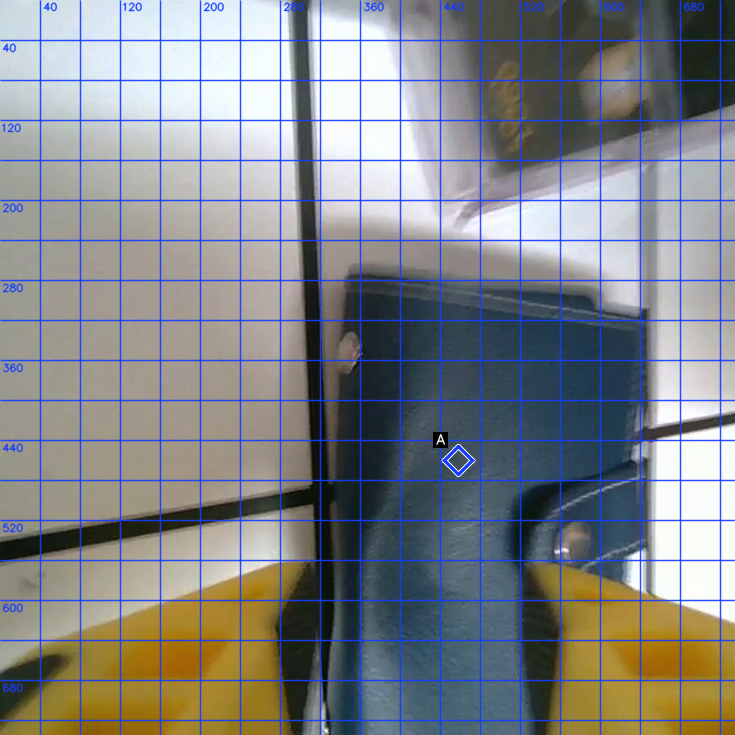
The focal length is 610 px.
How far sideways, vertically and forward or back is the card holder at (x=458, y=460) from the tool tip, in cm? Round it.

right by 1 cm; up by 1 cm; forward by 3 cm

